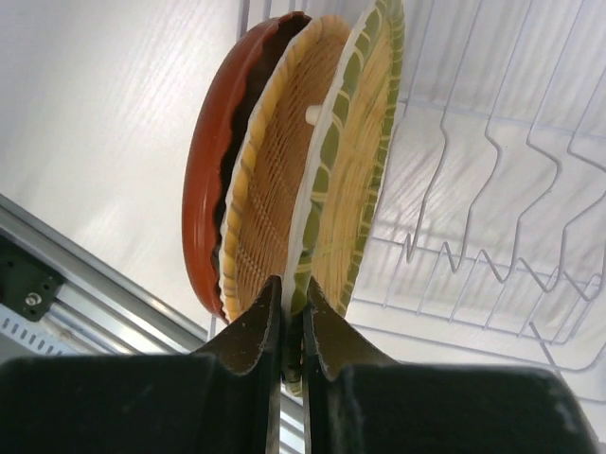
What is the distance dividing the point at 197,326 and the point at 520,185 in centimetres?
32.9

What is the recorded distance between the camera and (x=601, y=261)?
0.31 m

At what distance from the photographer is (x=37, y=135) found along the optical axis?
323mm

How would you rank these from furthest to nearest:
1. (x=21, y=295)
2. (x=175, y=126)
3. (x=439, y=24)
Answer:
(x=21, y=295)
(x=175, y=126)
(x=439, y=24)

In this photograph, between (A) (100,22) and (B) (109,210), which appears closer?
(A) (100,22)

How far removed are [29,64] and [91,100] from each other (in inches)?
2.15

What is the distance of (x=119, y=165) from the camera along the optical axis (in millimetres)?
325

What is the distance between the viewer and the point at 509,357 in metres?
0.36

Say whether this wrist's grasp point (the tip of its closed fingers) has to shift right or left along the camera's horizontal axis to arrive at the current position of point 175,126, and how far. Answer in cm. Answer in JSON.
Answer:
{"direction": "left", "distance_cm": 10.2}

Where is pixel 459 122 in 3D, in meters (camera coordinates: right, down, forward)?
(0.121, -0.083, 0.283)

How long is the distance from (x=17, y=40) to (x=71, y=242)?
0.18 metres

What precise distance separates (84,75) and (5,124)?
9.4 cm

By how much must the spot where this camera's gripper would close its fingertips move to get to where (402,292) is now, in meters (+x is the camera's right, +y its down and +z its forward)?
(0.097, 0.038, 0.197)

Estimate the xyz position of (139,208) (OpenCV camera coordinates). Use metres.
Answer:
(-0.150, -0.020, 0.340)

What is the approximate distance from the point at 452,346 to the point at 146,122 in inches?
13.75

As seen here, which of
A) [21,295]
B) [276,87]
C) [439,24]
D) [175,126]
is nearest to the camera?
[276,87]

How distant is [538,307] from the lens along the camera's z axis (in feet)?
1.11

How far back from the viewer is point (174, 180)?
326mm

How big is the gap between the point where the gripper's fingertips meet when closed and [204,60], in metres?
0.22

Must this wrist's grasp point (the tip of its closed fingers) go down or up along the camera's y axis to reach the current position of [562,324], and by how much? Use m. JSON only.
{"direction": "down", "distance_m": 0.067}

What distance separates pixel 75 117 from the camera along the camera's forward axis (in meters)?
0.31

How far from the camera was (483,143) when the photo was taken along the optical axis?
28.8cm

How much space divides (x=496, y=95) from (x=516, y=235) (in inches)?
4.60

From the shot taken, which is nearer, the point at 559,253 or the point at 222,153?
the point at 222,153

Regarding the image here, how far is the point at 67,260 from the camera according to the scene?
1.218 ft

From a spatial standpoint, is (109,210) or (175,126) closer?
(175,126)

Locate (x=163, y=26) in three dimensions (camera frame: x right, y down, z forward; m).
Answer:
(-0.106, -0.155, 0.278)
